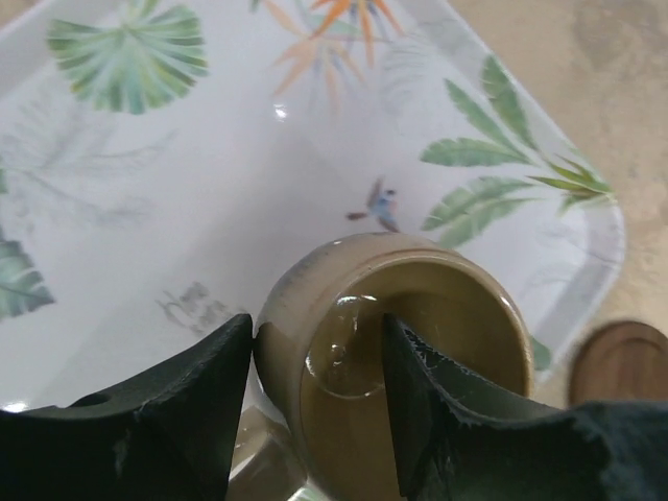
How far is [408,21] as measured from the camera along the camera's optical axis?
23.6 cm

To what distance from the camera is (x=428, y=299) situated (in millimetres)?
157

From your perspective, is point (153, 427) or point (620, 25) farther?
point (620, 25)

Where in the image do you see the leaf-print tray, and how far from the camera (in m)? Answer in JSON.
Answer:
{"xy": [210, 209], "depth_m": 0.202}

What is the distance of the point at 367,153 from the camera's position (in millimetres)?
224

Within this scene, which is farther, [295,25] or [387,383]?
[295,25]

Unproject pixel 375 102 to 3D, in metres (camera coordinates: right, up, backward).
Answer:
(0.020, 0.085, -0.227)

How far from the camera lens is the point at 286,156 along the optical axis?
21.3 centimetres

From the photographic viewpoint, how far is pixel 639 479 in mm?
30

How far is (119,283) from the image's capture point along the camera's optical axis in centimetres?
19.0

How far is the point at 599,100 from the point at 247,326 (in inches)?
10.90

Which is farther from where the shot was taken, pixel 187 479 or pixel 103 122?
pixel 103 122

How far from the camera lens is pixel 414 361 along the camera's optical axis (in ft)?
0.32

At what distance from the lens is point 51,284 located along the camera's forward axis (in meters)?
0.18

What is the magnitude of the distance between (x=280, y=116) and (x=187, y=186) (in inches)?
2.38

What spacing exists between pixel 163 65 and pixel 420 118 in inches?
5.49

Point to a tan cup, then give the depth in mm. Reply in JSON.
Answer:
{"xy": [459, 303], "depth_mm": 155}

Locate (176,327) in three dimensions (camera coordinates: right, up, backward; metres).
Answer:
(-0.078, -0.035, -0.195)

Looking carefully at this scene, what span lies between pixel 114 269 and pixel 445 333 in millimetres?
153
